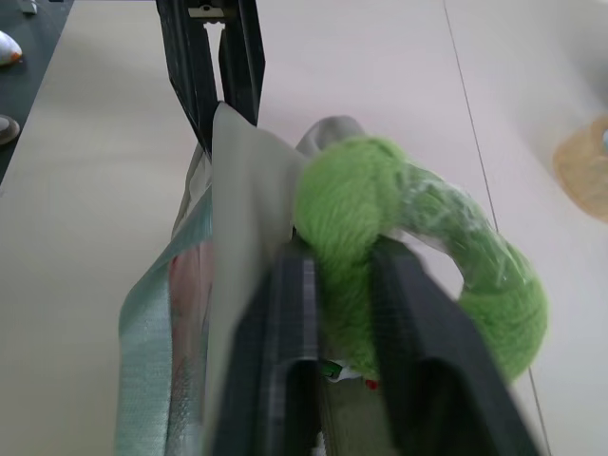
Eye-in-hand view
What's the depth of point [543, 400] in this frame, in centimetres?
Around 27.2 centimetres.
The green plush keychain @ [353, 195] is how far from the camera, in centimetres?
I'd say 8.5 centimetres.
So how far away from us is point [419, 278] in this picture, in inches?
Approximately 2.8 inches.
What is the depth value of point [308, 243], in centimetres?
8.8 centimetres.
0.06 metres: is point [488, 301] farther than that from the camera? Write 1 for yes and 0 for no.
1
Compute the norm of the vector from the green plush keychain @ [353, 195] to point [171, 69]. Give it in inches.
About 3.5 inches.
